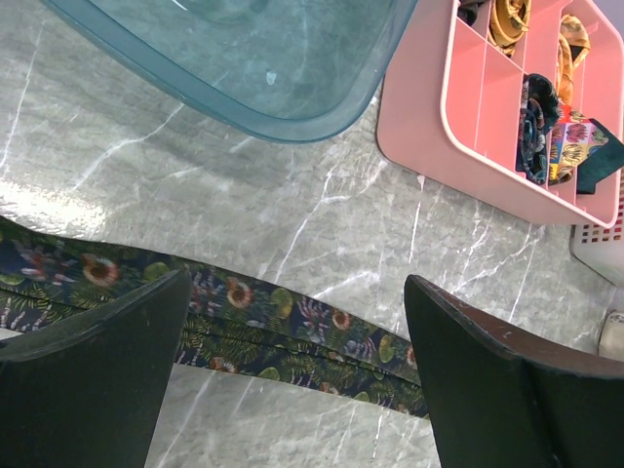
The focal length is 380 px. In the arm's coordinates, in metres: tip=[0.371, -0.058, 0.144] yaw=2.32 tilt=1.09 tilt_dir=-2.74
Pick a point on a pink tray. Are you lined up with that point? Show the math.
Pink tray: at (441, 62)
Spot straight below the gripper: (197, 278)
Gap right in the image: about 0.145 m
Gap up in the image: about 0.159 m
Image right, in the arm's axes = (cos(yaw), sin(yaw)) = (cos(2.32), sin(2.32)) = (-0.681, 0.732)
Image up, in the arm's axes = (-sin(yaw), cos(yaw)) = (-0.732, -0.681)
Move = gap right * image right + gap up * image up = 0.145 * (-0.681, 0.732) + 0.159 * (-0.732, -0.681) = (-0.215, -0.002) m
Goal = tip + move = (0.371, -0.058) + (-0.215, -0.002) = (0.156, -0.060) m
Distance to move = sqrt((-0.215)^2 + (-0.002)^2) = 0.215 m
Lined up (within 0.02 m)? 0.215 >= 0.02, so no
